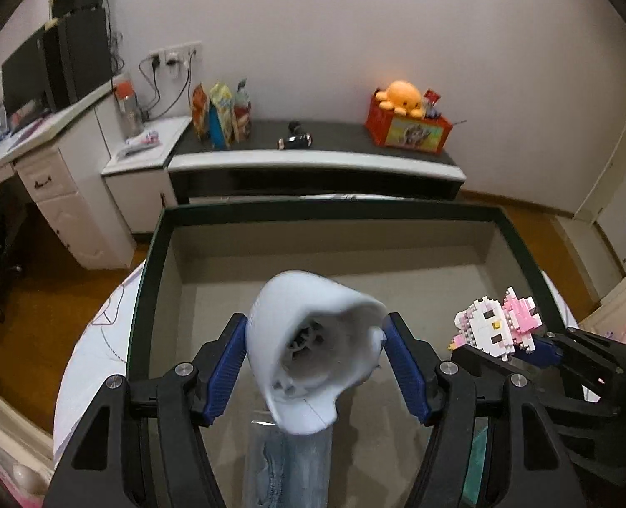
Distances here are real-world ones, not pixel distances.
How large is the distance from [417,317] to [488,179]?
1.716 meters

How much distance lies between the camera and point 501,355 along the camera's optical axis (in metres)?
0.102

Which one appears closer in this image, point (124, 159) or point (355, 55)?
point (124, 159)

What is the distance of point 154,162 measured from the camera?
72.1 cm

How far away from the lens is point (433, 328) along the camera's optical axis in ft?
0.565

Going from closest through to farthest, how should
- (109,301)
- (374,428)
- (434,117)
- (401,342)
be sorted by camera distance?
(401,342), (374,428), (109,301), (434,117)

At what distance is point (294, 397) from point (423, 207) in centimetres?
15.6

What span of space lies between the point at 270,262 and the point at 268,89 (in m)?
1.007

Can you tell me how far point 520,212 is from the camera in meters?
1.557

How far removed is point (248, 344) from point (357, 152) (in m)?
0.913

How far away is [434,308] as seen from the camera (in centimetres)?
18.2

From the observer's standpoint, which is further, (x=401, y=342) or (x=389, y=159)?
(x=389, y=159)

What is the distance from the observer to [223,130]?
0.796 metres

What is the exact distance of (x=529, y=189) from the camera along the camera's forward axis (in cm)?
144.4

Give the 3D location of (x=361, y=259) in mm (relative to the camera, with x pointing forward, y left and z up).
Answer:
(199, -38, -4)

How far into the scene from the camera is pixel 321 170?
839mm

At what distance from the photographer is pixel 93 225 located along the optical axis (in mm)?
702

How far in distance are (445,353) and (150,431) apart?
0.634ft

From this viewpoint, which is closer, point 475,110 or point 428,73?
point 428,73

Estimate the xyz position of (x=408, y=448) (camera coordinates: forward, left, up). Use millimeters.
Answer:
(119, -60, -122)

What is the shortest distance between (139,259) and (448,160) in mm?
1460

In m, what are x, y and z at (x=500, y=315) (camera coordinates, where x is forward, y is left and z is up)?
(0.113, -0.105, -0.035)

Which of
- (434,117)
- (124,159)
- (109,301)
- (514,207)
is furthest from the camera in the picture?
(514,207)
